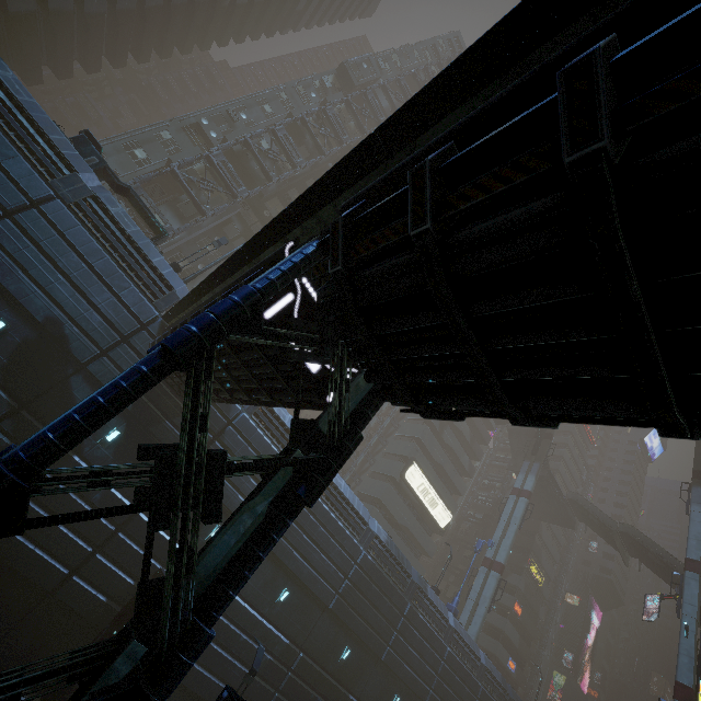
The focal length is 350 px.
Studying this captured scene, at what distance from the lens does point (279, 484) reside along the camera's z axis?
5539 mm

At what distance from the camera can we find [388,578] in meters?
23.0

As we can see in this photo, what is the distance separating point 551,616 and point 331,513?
59.5m

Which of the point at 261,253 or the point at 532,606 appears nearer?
the point at 261,253

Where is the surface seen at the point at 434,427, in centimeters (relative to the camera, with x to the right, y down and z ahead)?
(1083, 998, 4531)

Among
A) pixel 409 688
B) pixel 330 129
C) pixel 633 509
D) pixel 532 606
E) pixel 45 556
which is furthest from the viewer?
pixel 633 509

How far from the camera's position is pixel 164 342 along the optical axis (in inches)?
158

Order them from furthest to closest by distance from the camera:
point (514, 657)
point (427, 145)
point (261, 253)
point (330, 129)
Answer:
point (514, 657) → point (330, 129) → point (261, 253) → point (427, 145)

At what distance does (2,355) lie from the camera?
42.5 feet

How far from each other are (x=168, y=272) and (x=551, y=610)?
243 ft

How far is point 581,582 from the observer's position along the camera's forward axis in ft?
227

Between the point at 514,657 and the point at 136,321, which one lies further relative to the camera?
the point at 514,657

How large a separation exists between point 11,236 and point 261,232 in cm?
1223

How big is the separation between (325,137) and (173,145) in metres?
15.8

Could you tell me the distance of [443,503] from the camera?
43.3 metres

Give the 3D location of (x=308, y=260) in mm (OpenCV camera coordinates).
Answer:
(-638, -1368, 5305)

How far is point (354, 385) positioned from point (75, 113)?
226 ft

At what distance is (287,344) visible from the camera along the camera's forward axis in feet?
20.0

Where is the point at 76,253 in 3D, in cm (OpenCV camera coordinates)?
(-1142, -404, 1459)

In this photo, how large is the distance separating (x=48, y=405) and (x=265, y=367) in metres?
11.9

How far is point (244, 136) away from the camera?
32.1 meters

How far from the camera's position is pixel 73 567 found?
13500 millimetres
